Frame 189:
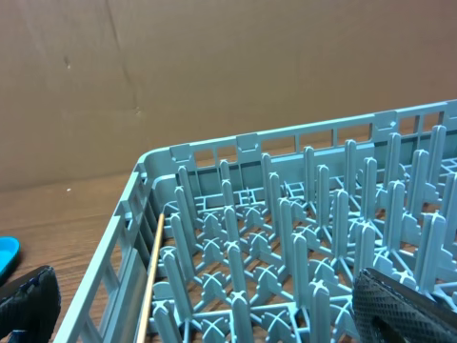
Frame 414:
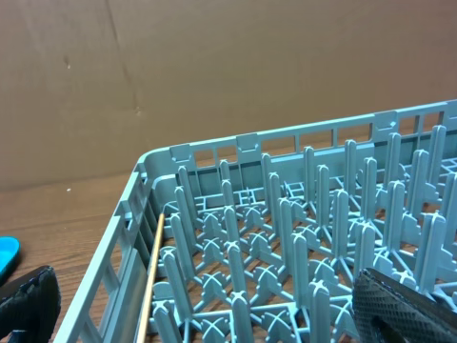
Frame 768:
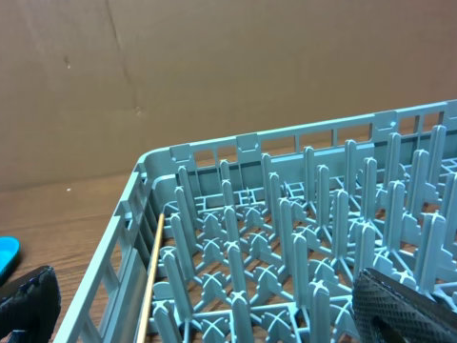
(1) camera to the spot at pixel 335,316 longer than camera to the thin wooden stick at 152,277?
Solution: no
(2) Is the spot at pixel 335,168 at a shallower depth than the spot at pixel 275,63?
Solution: yes
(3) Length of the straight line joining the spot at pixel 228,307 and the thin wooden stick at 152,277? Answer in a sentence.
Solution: The actual distance between the spot at pixel 228,307 and the thin wooden stick at 152,277 is close to 8.5 cm.
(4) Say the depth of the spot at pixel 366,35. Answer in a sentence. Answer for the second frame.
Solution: Relative to the camera, the spot at pixel 366,35 sits at a depth of 55.7 cm.
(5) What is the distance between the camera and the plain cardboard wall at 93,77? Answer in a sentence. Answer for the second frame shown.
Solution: The distance between the lens and the plain cardboard wall at 93,77 is 55.0 cm.
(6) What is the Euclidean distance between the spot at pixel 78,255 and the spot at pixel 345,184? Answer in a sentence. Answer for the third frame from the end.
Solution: The spot at pixel 78,255 and the spot at pixel 345,184 are 38.0 cm apart.
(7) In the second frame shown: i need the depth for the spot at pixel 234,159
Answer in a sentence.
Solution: The camera depth at the spot at pixel 234,159 is 47.2 cm.
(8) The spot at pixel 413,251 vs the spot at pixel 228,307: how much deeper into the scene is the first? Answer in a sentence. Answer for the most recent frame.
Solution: The distance from the camera to the spot at pixel 413,251 exceeds that to the spot at pixel 228,307 by 4.6 cm.
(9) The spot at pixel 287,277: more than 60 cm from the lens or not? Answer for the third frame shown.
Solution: no
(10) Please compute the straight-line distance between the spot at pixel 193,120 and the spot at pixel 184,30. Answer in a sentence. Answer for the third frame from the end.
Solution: As the crow flies, the spot at pixel 193,120 to the spot at pixel 184,30 is 16.2 cm.
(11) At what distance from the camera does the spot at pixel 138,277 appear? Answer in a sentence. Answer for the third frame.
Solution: The spot at pixel 138,277 sits 30.4 cm from the camera.
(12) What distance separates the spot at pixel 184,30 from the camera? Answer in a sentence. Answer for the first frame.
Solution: The distance from the camera to the spot at pixel 184,30 is 52.8 cm.
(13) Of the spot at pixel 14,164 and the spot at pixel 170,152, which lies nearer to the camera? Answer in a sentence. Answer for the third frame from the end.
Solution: In the depth comparison of the spot at pixel 14,164 and the spot at pixel 170,152, the closer one is the spot at pixel 170,152.
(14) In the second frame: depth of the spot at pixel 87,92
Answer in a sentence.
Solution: The depth of the spot at pixel 87,92 is 56.1 cm.
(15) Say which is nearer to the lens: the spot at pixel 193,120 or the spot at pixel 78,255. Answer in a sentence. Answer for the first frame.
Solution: Between the spot at pixel 193,120 and the spot at pixel 78,255, the one more in the foreground is the spot at pixel 78,255.
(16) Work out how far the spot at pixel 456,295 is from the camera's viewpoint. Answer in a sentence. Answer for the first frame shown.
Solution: The camera sees the spot at pixel 456,295 at a depth of 27.5 cm.
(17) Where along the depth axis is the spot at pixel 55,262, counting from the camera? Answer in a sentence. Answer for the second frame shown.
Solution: In camera coordinates, the spot at pixel 55,262 has a depth of 40.1 cm.
